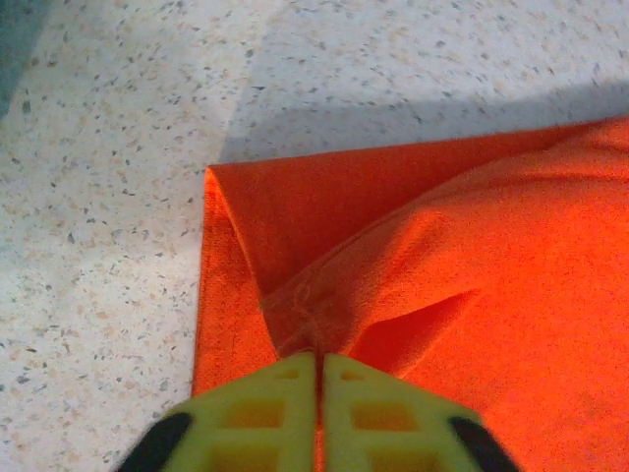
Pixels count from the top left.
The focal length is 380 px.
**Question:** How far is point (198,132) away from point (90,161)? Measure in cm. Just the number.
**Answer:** 4.6

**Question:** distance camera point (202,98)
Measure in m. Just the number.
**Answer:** 0.167

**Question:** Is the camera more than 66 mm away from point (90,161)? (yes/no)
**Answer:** yes

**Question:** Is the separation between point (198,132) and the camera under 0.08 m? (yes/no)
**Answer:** no

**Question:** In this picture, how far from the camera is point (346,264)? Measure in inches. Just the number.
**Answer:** 5.4

